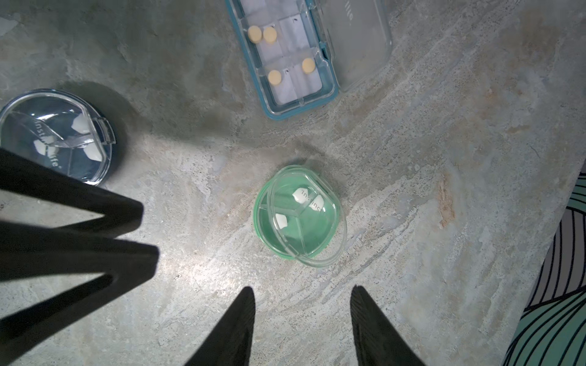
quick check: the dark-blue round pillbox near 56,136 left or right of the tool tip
left
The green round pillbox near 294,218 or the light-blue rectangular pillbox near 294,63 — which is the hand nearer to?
green round pillbox
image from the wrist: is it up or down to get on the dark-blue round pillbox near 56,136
up
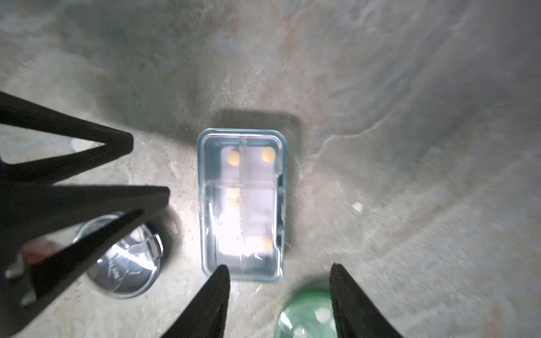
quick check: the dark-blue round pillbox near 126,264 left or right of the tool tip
left
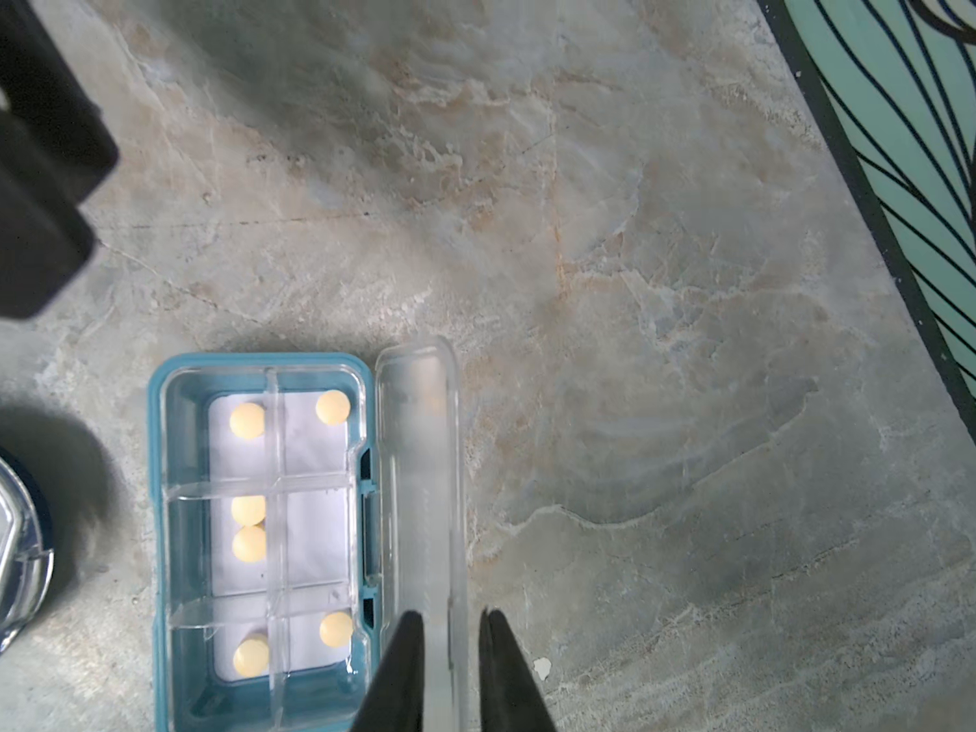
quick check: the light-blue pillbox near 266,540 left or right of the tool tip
left
